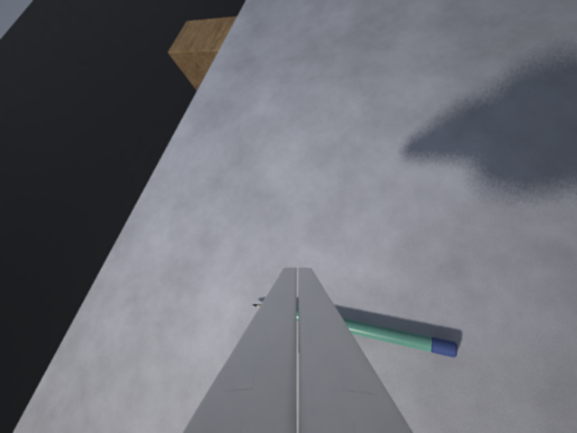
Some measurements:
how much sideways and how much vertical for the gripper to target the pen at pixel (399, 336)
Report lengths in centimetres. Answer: Move 6.9 cm right and 7.3 cm down.
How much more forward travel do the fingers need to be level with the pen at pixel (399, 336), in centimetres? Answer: That'd be 3.1 cm.
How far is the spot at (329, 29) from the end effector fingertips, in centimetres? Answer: That's about 33.1 cm.
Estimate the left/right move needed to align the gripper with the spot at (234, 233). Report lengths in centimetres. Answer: Maybe 5.9 cm left.
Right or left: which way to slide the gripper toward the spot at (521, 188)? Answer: For the spot at (521, 188), it's right.
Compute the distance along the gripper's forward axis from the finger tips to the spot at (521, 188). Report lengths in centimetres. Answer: Around 9.6 cm to go.
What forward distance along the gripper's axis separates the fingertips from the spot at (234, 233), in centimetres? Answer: That'd be 13.0 cm.
